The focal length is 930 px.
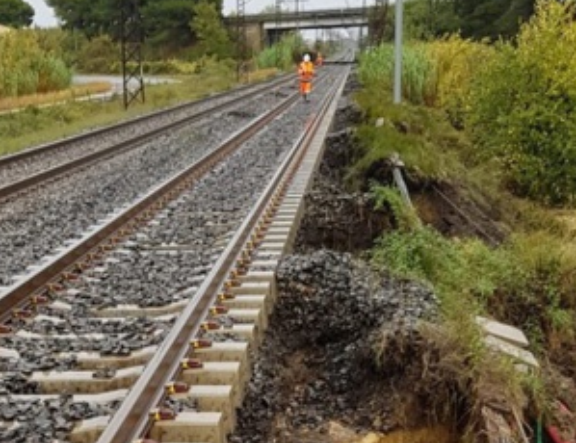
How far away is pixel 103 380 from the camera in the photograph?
470 centimetres

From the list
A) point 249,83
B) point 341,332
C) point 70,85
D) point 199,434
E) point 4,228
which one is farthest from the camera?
point 249,83

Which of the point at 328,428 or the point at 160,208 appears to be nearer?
the point at 328,428

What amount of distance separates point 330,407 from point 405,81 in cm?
2572

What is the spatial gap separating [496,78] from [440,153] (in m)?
3.61

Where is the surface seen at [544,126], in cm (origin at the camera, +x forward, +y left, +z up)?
(1822, -483, 179)

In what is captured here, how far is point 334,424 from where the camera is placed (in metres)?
5.13

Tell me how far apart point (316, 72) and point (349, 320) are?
202ft

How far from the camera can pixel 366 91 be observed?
2742 cm

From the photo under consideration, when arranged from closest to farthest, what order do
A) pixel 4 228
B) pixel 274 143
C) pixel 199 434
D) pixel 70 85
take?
pixel 199 434
pixel 4 228
pixel 274 143
pixel 70 85

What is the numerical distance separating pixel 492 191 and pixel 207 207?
762cm

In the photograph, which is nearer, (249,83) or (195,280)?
(195,280)

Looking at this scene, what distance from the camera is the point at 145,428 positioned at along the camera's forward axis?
3958 millimetres

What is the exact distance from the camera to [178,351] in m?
4.95

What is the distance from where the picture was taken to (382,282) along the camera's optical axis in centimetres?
665

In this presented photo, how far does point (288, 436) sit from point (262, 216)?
4.54 m

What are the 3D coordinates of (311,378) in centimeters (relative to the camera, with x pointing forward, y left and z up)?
(578, -14, -98)

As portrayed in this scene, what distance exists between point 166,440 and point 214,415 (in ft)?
0.84

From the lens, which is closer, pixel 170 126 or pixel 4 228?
pixel 4 228

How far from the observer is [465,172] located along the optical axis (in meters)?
16.8

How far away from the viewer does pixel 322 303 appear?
6.46 m

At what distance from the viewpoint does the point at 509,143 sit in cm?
1871

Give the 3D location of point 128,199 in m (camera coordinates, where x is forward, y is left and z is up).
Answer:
(11.54, 2.00, 0.28)
